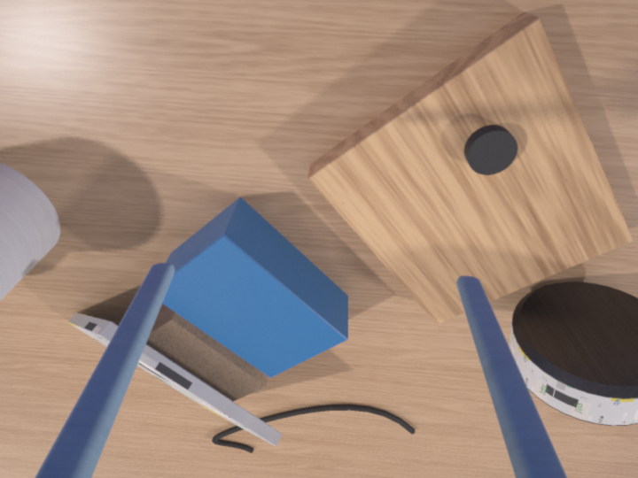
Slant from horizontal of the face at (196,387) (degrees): 59
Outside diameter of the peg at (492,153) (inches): 0.9
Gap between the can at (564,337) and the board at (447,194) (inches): 0.5
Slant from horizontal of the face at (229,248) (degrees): 1
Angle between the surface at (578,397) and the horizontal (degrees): 31
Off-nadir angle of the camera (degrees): 37
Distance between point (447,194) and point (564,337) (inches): 4.4
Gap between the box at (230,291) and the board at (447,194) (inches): 1.7
